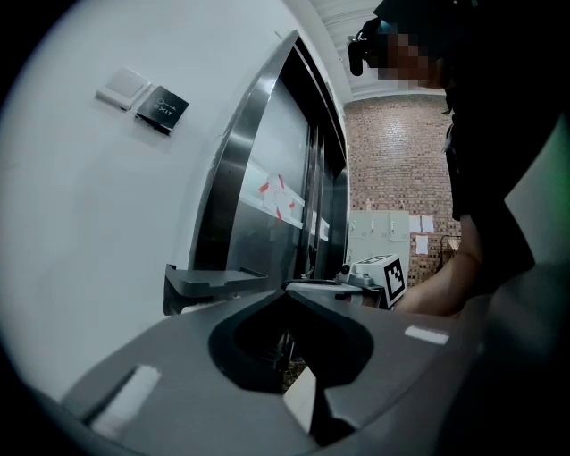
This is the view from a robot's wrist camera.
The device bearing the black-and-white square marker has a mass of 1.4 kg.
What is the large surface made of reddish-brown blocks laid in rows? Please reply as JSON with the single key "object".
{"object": "brick wall"}
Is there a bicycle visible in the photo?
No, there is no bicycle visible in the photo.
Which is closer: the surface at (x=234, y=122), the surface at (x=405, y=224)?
the surface at (x=234, y=122)
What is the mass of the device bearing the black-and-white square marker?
The device bearing the black-and-white square marker has a mass of 1.4 kg.
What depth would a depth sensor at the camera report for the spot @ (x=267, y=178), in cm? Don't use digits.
seventy-five centimetres
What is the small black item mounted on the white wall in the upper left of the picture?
An exit button plate
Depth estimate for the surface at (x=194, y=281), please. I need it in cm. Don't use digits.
fourteen centimetres
